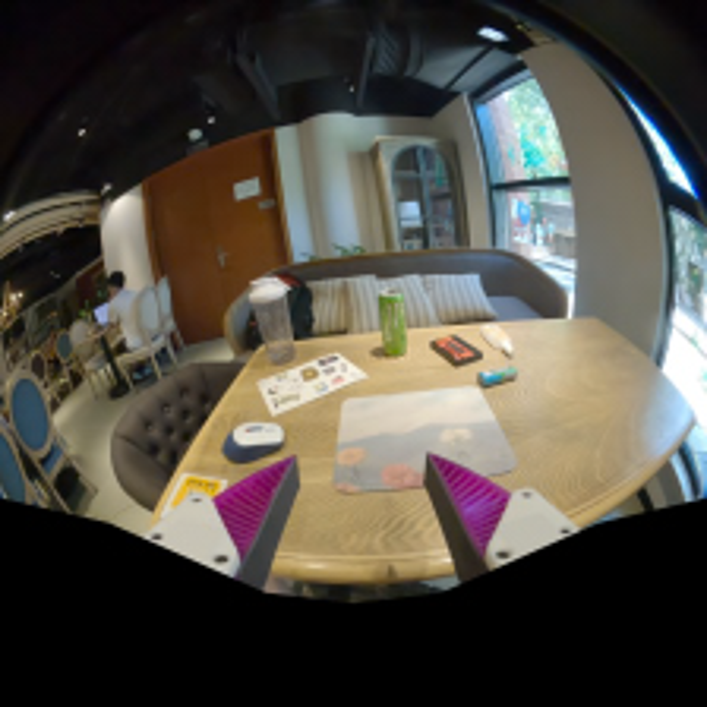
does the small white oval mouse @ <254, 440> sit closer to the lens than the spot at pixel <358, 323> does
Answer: Yes.
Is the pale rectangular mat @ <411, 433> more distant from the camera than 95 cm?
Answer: No.
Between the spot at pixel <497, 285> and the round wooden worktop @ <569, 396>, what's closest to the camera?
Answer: The round wooden worktop @ <569, 396>.
